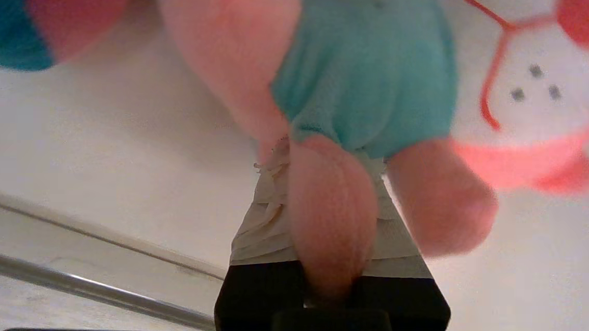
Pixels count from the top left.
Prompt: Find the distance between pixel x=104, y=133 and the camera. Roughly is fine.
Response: 0.17 meters.

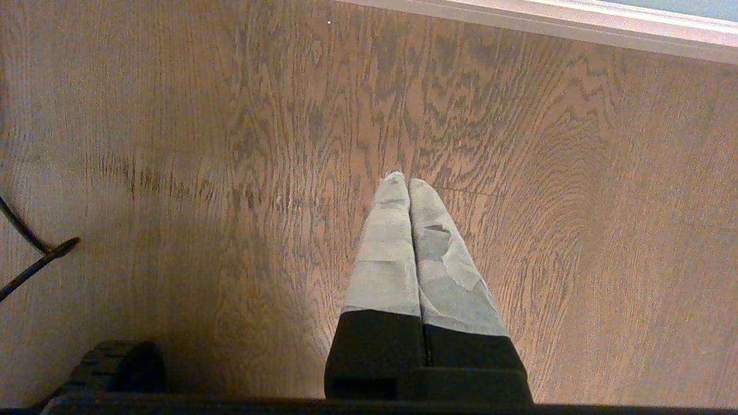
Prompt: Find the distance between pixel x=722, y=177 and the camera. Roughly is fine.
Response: 0.55 meters.

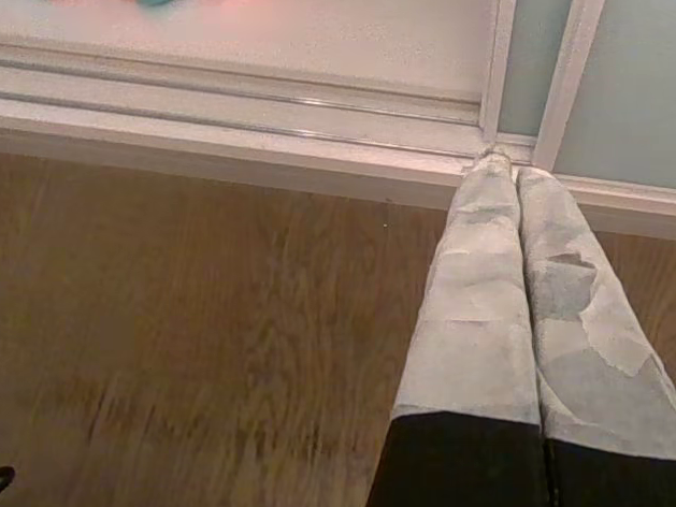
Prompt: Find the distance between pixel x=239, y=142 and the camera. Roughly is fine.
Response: 0.77 meters.

